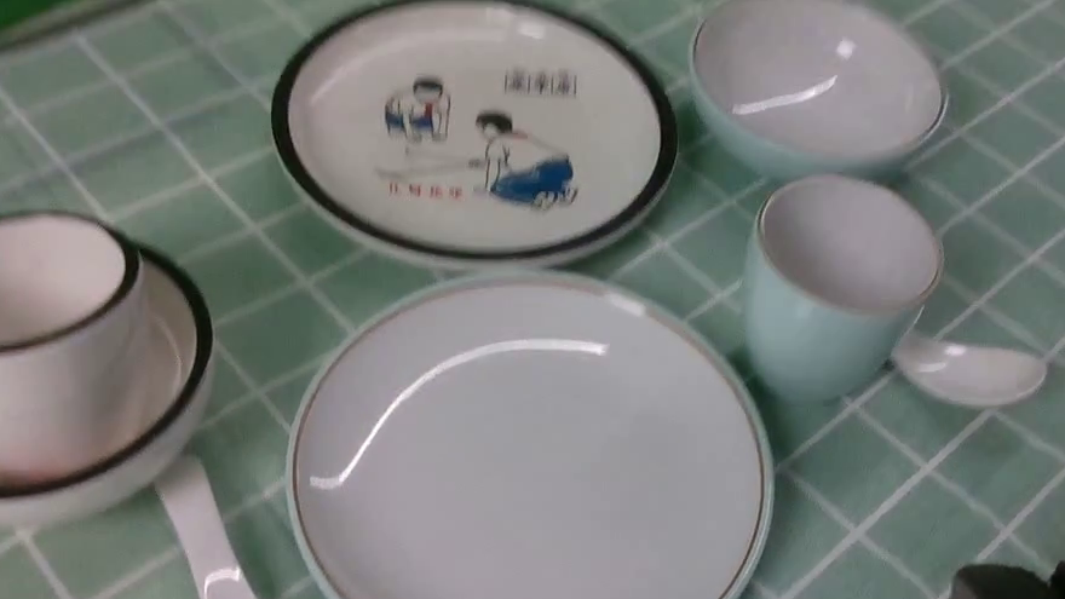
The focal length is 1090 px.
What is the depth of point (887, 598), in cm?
41.5
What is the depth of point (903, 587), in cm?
41.9
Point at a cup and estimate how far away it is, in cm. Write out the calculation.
Position in the image: (844, 263)
Opposite edges: (767, 386), (883, 188)
Span in pixels = sqrt((883 - 767)^2 + (386 - 188)^2) = 229 px
Actual span ≈ 9.3 cm
Distance = focal length * actual span / span in pixels = 1090 * 9.3 / 229 = 44.3 cm
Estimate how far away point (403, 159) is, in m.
0.518
